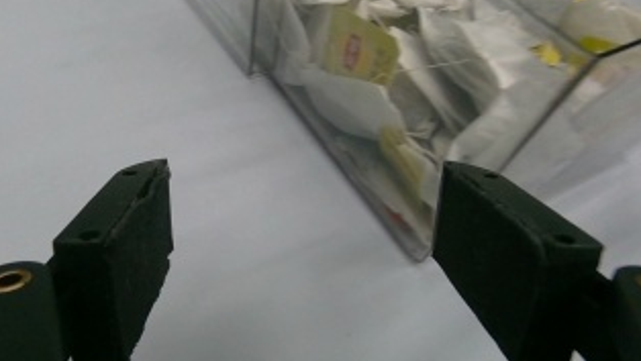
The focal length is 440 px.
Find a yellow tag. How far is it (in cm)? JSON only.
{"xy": [362, 52], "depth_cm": 16.4}
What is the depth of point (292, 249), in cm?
16.9
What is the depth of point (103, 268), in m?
0.064
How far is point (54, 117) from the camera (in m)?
0.203
